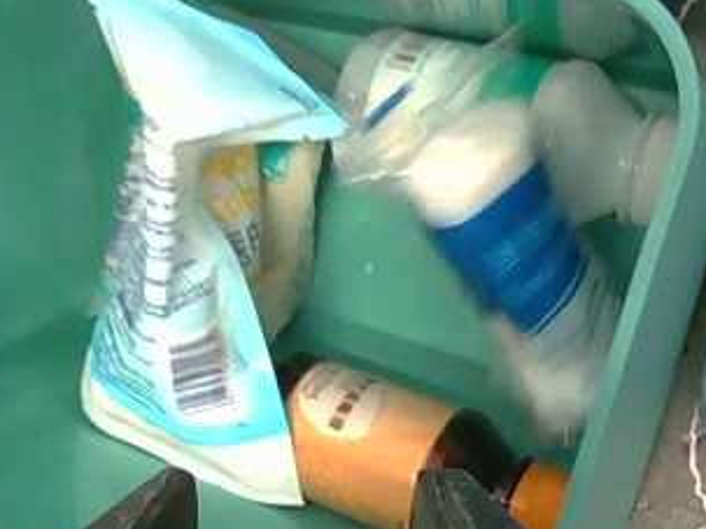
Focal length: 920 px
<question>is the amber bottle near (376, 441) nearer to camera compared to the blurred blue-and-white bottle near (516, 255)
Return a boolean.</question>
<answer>false</answer>
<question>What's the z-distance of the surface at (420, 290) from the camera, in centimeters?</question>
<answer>29.6 centimeters</answer>
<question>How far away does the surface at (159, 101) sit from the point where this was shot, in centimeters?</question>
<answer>22.9 centimeters</answer>
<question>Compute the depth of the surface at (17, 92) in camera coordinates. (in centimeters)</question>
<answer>29.2 centimeters</answer>
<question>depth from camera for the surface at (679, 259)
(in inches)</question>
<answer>6.9 inches</answer>
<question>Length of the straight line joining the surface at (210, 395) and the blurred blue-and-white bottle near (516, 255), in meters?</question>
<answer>0.100 meters</answer>
